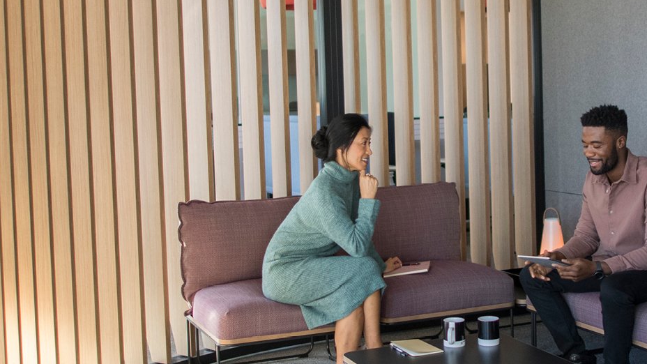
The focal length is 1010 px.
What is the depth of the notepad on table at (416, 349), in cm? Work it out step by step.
Edges: (391, 347), (440, 348)
Physical size ≈ 20.8 cm
Apparent size = √((440 - 391)² + (348 - 347)²) = 49 px
Depth = focal length × physical size / apparent size = 1010 × 20.8 / 49 = 428.7 cm
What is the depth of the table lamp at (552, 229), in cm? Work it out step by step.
Edges: (553, 208), (549, 256)
Physical size ≈ 24.0 cm
Apparent size = √((553 - 549)² + (256 - 208)²) = 48 px
Depth = focal length × physical size / apparent size = 1010 × 24.0 / 48 = 505.0 cm
